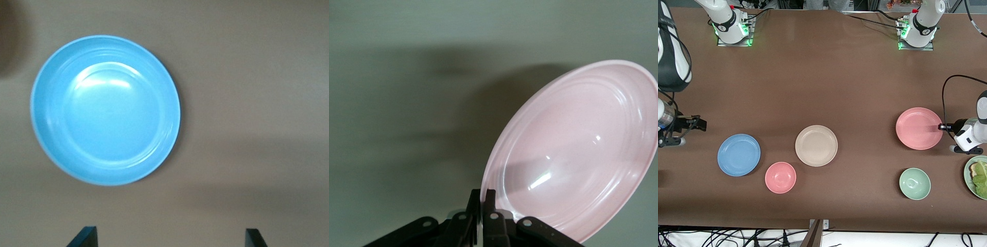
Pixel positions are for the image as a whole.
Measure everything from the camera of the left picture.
the blue plate at x=105, y=108 est. width (mm): 203
range to the blue plate at x=105, y=108 (mm): 353
